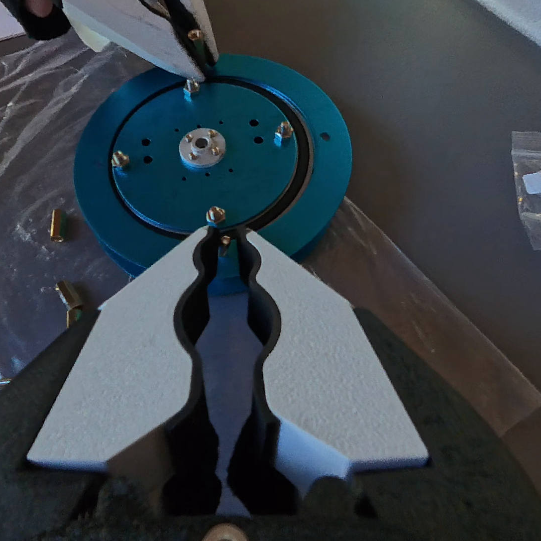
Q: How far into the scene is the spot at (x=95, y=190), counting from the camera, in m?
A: approx. 0.164 m
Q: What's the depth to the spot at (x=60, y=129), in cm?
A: approx. 20.9 cm
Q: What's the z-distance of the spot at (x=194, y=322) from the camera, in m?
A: approx. 0.101 m
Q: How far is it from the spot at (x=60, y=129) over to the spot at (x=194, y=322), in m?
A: approx. 0.170 m
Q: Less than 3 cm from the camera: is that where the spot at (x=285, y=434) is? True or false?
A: false
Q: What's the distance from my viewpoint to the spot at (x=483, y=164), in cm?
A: approx. 20.3 cm
